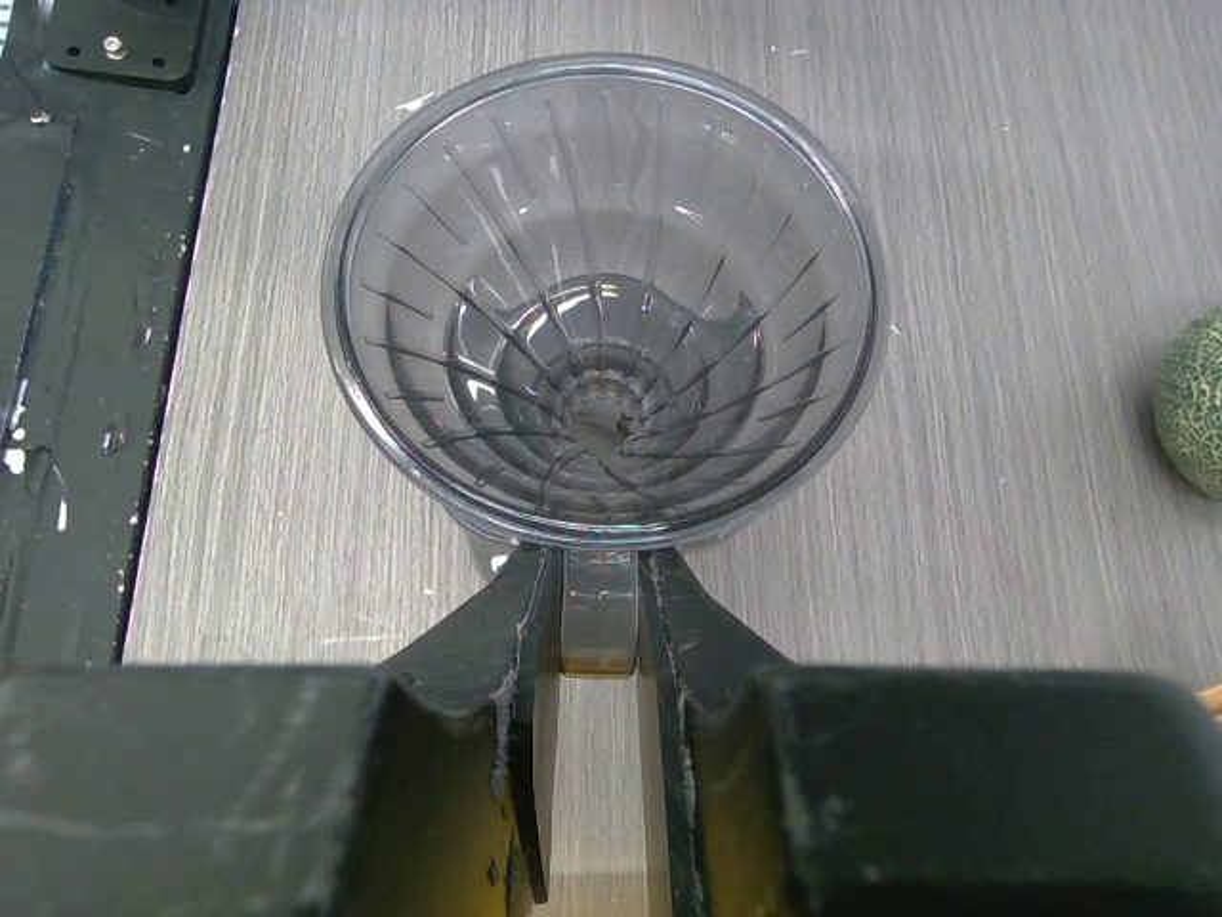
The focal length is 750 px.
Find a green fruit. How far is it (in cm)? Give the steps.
Pixel: (1190, 381)
Endpoints: (1188, 327), (1188, 478)
Span in pixels = 478 - 327 = 151 px
Actual span ~ 8.1 cm
Distance from the camera = focal length * actual span / span in pixels = 750 * 8.1 / 151 = 40.2 cm
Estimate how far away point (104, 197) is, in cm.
37.1
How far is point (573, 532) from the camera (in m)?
0.123
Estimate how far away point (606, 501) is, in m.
0.140
